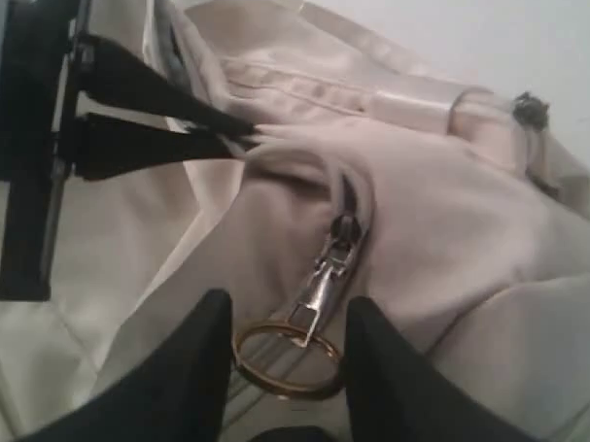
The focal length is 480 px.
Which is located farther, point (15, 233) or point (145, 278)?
point (145, 278)

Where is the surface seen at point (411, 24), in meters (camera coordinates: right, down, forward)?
(0.098, -0.165, 0.399)

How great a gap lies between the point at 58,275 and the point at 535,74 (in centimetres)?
34.9

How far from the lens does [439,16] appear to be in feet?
1.290

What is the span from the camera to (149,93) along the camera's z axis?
20.2 centimetres

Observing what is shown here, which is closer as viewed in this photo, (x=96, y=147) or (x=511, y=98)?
(x=96, y=147)

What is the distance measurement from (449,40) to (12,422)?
1.300 ft

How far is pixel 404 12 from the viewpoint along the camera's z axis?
1.338 feet

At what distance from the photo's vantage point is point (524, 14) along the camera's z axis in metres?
0.366

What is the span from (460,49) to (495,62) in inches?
1.19

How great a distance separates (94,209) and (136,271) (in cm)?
5.3

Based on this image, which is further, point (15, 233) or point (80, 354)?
point (80, 354)

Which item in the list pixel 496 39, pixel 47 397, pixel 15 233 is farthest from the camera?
pixel 496 39

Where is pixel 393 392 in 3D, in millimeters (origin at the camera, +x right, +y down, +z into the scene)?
(15, 26, 75)

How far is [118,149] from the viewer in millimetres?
202

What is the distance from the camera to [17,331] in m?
0.289

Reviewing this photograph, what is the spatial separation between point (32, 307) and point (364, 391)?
0.901 ft

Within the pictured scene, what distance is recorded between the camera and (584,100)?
0.323 metres

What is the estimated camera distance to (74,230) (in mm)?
311

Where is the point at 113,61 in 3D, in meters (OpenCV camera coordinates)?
(-0.074, -0.065, 0.192)

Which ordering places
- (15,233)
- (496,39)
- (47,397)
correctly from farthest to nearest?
(496,39) → (47,397) → (15,233)

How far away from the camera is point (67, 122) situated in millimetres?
189

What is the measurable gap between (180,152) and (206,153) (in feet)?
0.042
